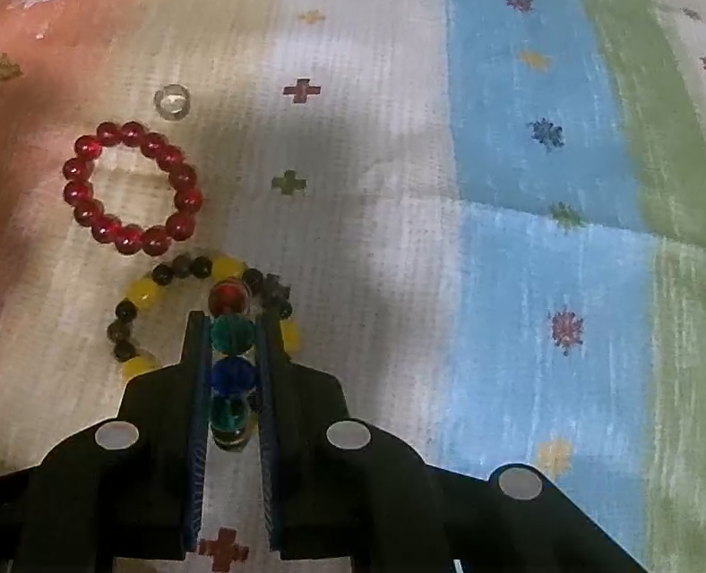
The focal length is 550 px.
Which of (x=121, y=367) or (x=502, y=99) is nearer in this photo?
(x=121, y=367)

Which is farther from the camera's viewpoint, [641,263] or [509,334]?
[641,263]

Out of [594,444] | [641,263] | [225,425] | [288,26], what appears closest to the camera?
[225,425]

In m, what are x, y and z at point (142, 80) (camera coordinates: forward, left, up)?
(0.271, 0.113, 0.112)

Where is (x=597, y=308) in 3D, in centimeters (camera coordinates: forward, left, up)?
(25.9, -12.4, -1.5)

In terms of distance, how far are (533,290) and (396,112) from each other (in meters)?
0.117

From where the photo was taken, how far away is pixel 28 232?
230 millimetres

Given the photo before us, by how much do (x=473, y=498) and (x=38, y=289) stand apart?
216mm

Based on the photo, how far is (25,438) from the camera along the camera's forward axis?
19.8 cm

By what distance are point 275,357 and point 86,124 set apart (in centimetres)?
21.9

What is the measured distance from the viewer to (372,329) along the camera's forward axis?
0.785ft

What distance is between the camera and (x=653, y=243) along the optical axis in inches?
10.98

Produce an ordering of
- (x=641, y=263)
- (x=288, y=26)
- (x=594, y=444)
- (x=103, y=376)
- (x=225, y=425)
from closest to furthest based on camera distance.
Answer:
(x=225, y=425)
(x=103, y=376)
(x=594, y=444)
(x=641, y=263)
(x=288, y=26)

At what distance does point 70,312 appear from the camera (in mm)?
221

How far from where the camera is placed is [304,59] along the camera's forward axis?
0.950 feet

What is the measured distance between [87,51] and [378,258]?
0.674 ft

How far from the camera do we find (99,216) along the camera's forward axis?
238 mm

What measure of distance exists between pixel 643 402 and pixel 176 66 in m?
0.307

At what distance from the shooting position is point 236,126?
0.268 metres

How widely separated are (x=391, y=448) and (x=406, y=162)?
20.8cm

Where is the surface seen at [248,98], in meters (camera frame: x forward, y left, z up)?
(0.275, 0.054, 0.099)

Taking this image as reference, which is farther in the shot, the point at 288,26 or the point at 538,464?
the point at 288,26

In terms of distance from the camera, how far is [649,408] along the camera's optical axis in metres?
0.246
